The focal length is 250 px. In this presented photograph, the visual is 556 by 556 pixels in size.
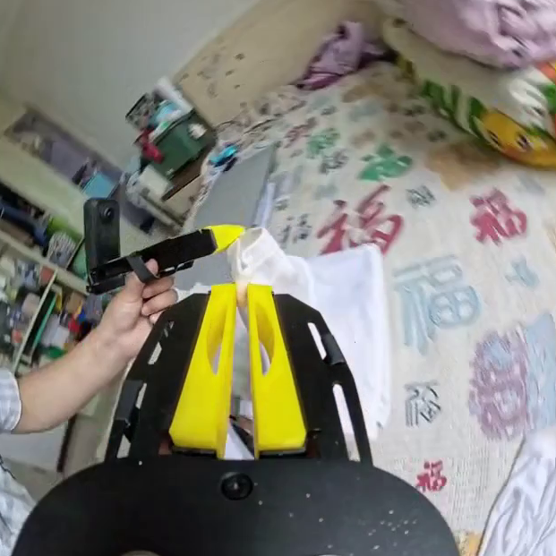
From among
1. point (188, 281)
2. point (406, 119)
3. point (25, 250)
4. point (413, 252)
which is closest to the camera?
point (413, 252)

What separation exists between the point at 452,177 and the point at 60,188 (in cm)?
275.4

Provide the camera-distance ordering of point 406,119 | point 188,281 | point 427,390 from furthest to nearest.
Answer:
point 188,281 > point 406,119 > point 427,390

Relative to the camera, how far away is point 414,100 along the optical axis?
2.012 ft

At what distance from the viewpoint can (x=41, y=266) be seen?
161.0 cm

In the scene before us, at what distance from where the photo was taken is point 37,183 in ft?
4.927

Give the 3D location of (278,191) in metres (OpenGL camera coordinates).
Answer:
(0.004, 0.281, -0.791)

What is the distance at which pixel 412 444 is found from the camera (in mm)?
257

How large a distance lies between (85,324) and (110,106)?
2.051m

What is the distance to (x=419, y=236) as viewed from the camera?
0.412 metres

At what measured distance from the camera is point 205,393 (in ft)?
0.216

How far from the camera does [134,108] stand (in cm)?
161.2

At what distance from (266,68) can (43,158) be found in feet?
7.507

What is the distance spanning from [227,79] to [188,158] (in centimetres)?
66.1

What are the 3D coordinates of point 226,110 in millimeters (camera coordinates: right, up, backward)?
(-324, 1191, -1539)

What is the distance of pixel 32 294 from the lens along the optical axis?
158.6cm

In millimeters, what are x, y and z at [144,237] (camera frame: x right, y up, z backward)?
(-1445, 460, -2469)

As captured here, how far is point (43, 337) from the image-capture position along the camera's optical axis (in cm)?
165.8

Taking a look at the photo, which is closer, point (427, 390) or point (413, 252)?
point (427, 390)

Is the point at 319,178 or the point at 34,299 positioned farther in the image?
the point at 34,299

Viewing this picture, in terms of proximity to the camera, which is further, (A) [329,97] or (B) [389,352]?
(A) [329,97]

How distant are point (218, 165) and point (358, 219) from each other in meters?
1.137

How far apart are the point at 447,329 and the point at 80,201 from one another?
9.015ft
